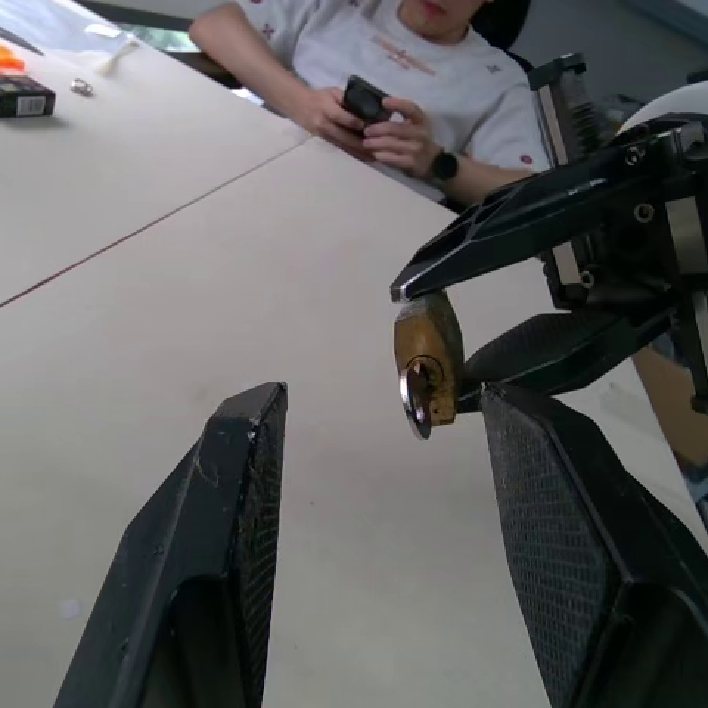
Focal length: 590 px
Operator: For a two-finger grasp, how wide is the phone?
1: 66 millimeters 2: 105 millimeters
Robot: 1
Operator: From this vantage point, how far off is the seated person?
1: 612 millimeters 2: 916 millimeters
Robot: 2
